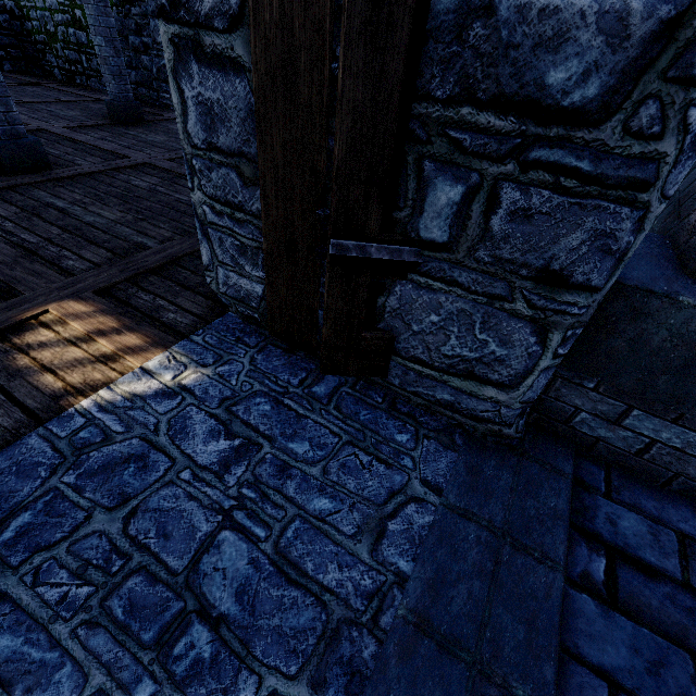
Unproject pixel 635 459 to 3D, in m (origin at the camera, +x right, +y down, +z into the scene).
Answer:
(1.64, 0.63, 1.98)

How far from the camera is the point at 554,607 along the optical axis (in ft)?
4.75

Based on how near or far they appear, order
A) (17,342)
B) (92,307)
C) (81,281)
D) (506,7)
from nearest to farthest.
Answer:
1. (506,7)
2. (17,342)
3. (92,307)
4. (81,281)

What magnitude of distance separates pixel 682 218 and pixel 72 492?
3.54m

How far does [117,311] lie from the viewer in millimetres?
2674

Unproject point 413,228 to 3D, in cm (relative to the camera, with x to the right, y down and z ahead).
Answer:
(30, -55, 160)

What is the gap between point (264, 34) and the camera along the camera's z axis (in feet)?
4.81

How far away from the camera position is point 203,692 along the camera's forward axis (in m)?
1.17

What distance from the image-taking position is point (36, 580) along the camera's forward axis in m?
1.36

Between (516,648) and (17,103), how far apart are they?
13.1 metres

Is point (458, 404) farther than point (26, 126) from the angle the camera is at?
No

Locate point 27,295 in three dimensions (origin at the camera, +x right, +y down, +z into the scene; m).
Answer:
(-2.50, -0.41, 2.72)

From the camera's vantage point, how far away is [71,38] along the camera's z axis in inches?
427

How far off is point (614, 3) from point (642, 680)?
2280 mm

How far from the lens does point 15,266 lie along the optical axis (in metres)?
3.00

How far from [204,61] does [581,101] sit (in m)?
1.67

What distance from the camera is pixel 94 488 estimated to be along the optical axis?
5.38 feet

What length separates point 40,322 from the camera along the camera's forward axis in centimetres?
256

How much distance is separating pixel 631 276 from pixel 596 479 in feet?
3.72

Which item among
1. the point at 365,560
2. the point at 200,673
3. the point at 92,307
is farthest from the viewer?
the point at 92,307

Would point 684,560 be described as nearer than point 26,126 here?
Yes

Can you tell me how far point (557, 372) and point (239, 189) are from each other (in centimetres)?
208

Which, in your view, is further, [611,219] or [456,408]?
[456,408]
